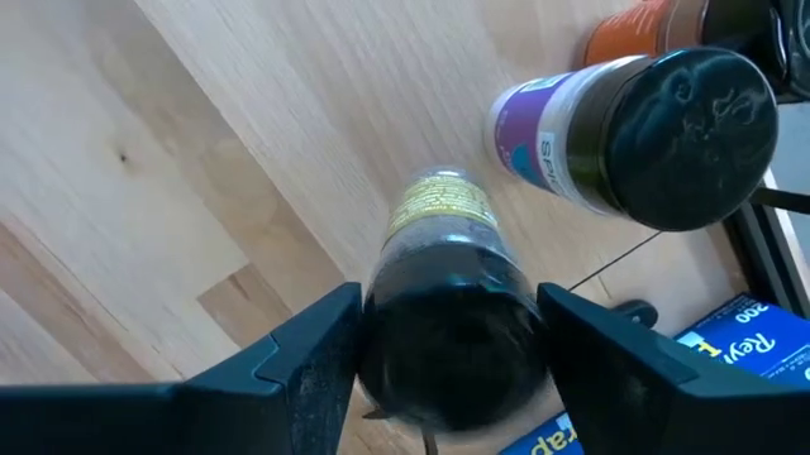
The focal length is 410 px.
Pointing the TCP at the black lid seen at (690, 138) means moving it in the image up.
The depth at the black lid seen at (690, 138) is 96 millimeters.
The off-center distance of the black lid seen at (690, 138) from the gripper centerline is 55 millimeters right.
Straight-line range from the fingertips to the black-lidded spice jar seen at (453, 364): 26 millimeters.
